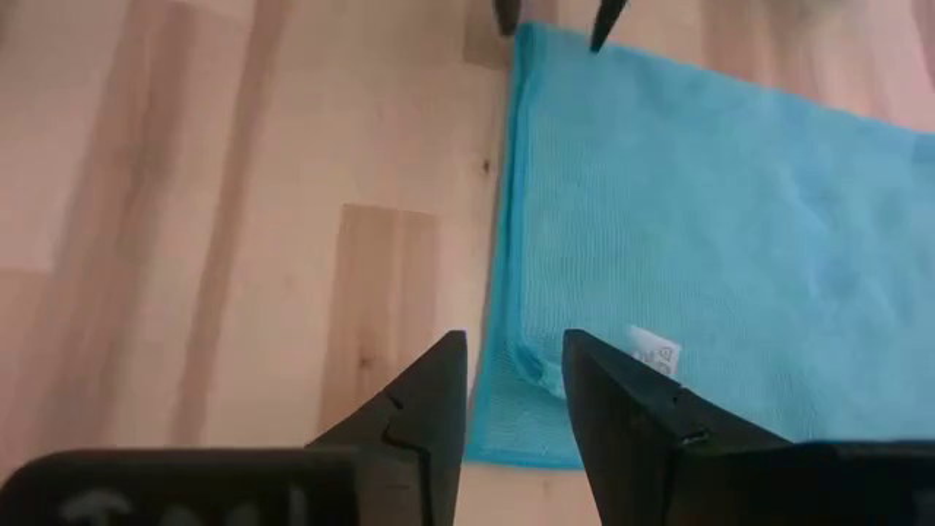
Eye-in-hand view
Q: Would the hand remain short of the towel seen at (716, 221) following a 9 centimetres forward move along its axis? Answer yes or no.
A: yes
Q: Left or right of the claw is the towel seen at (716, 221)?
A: right
